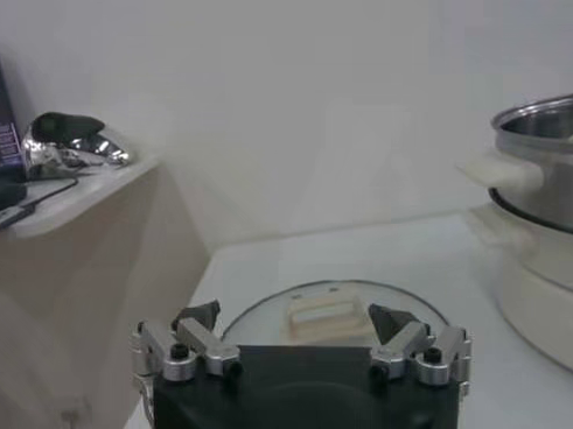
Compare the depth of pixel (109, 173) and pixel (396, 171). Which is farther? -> Pixel (396, 171)
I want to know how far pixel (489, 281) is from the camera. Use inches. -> Around 20.1 inches
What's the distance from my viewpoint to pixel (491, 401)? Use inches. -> Around 13.6 inches
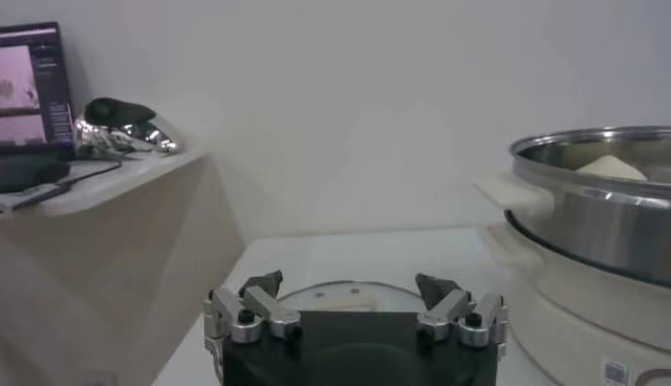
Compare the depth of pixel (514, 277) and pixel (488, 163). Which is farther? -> Pixel (488, 163)
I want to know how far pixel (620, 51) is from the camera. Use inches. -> Around 23.2 inches
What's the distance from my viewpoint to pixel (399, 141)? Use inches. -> Around 26.4 inches
